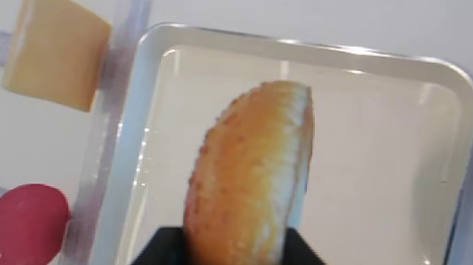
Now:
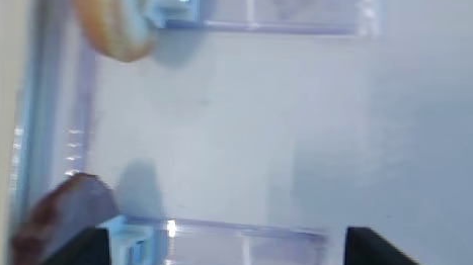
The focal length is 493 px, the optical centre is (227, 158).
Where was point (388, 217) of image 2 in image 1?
out of view
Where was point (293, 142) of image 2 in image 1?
out of view
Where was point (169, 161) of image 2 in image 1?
out of view
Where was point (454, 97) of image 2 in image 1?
out of view
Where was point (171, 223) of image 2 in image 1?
out of view
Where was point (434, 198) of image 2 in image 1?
out of view
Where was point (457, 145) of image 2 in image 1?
out of view
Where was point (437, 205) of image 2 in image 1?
out of view
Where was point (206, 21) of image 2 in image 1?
out of view
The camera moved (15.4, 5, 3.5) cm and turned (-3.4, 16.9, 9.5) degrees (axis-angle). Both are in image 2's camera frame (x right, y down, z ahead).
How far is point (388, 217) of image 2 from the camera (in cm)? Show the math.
Match in image 1: out of view, so can't triangulate
Estimated depth ≈ 28.1 cm
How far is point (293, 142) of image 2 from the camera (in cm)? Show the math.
Match in image 1: out of view, so can't triangulate
Estimated depth ≈ 28.6 cm
